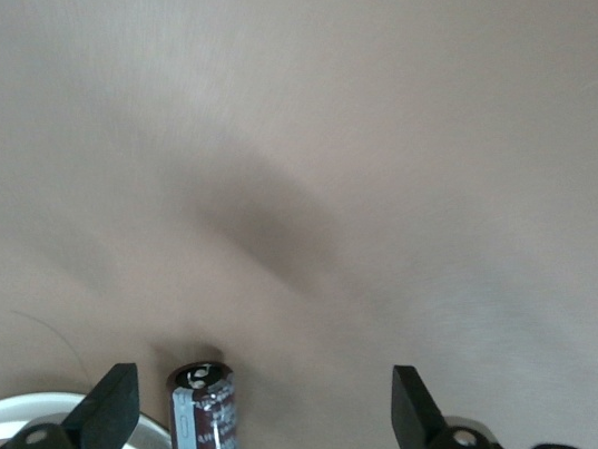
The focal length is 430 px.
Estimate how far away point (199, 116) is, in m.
0.189
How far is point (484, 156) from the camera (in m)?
0.194
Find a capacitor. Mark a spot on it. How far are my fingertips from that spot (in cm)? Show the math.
Where the fingertips would meet: at (264, 388), depth ≈ 16.4 cm
Capacitor: at (203, 427), depth ≈ 18.4 cm
Forward = object depth - fingertip depth = 18.4 - 16.4 = 2.0 cm
Right of the fingertips ≈ -2.8 cm
Down from the fingertips ≈ 2.4 cm
Straight-line distance = √(forward² + right² + down²) = √(2.0² + (-2.8)² + 2.4²) = 4.2 cm
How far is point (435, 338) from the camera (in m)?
0.209
